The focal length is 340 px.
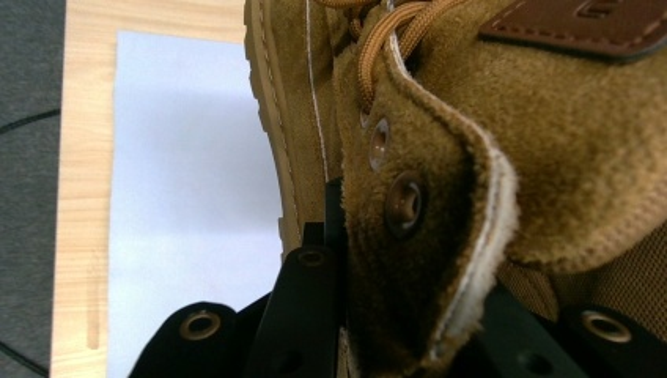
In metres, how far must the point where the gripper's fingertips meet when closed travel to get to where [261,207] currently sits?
0.255

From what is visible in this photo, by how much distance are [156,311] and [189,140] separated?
0.165 meters

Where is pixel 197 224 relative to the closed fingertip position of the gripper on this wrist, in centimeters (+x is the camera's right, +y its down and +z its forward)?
(-14.3, 2.7, 22.1)

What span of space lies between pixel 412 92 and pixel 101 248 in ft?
1.158

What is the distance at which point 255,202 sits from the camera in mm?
352

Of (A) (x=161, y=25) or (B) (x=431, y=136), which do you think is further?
(A) (x=161, y=25)

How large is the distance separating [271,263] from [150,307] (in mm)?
118

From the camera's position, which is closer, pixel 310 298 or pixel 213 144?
pixel 310 298

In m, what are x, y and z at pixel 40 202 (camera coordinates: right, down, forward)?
(-0.714, 0.032, 0.824)

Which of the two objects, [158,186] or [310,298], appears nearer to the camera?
[310,298]

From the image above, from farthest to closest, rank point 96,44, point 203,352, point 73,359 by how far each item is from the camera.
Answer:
point 96,44
point 73,359
point 203,352

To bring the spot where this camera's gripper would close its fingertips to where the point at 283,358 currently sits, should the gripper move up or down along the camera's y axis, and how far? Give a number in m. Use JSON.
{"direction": "down", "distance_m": 0.020}

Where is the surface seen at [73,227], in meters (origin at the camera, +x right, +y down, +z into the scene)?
(-0.245, 0.036, 0.318)

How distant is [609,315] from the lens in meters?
0.066

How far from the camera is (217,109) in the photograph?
350mm

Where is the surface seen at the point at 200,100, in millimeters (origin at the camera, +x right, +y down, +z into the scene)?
(-135, -91, 346)

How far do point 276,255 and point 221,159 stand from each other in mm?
113

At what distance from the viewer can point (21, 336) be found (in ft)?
2.627

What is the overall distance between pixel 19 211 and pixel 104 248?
72.5 cm

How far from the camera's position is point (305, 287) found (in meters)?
0.071

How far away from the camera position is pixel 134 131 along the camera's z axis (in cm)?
32.7

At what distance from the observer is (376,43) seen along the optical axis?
8.7 cm

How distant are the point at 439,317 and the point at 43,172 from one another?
1065 millimetres

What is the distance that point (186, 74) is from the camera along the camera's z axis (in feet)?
1.132

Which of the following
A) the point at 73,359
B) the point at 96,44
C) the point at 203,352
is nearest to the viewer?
the point at 203,352

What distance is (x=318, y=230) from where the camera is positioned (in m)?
0.100

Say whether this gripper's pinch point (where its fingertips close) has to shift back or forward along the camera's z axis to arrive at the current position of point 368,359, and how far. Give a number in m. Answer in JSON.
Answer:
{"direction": "back", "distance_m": 0.044}
